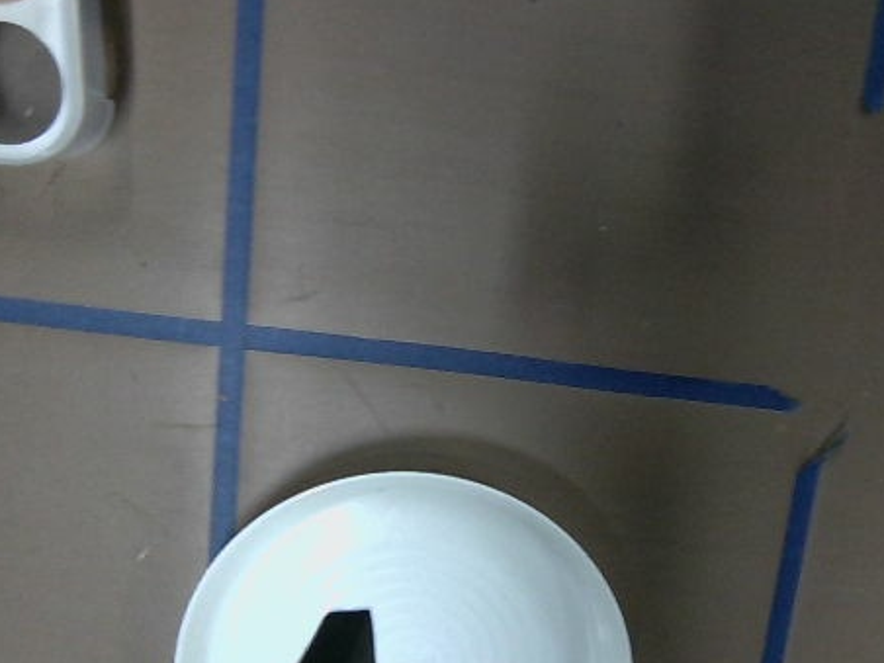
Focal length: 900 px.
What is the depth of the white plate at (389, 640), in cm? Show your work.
Real span ≈ 18.2 cm
Opposite edges: (178, 640), (628, 640)
Span in pixels = 628 - 178 = 450 px
Depth = focal length * real span / span in pixels = 900 * 18.2 / 450 = 36.4 cm
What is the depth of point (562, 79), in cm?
34.6
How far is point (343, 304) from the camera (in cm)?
35.7
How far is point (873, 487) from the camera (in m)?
0.385
